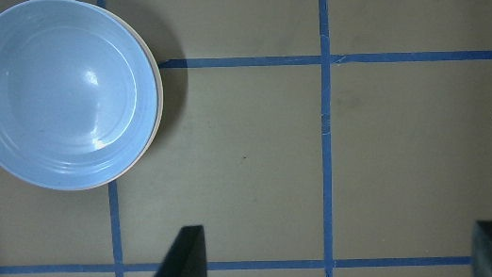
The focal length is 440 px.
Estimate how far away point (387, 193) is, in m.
0.50
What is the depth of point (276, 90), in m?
0.49
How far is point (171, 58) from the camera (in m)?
0.49
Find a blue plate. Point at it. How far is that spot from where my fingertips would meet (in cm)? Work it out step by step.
Where the fingertips would meet: at (335, 233), depth ≈ 16.0 cm
Blue plate: at (70, 91), depth ≈ 48.9 cm
Forward = object depth - fingertip depth = 48.9 - 16.0 = 32.9 cm
Right of the fingertips ≈ -27.2 cm
Down from the fingertips ≈ -3.9 cm
Straight-line distance = sqrt(forward^2 + right^2 + down^2) = sqrt(32.9^2 + (-27.2)^2 + (-3.9)^2) = 42.9 cm
